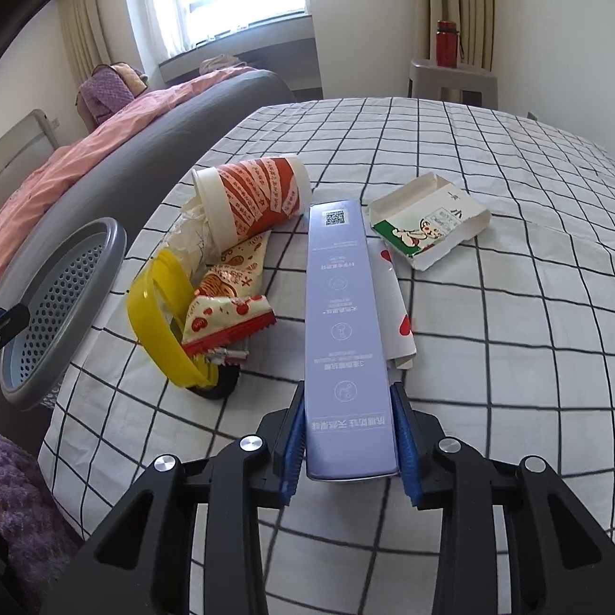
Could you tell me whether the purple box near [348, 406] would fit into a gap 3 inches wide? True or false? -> True.
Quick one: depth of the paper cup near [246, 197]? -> Approx. 17.5 centimeters.
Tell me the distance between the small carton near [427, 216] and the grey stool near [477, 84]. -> Approx. 87.6 centimeters.
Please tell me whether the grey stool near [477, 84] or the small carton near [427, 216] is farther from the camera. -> The grey stool.
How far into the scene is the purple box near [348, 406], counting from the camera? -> Approx. 10.4 centimeters.
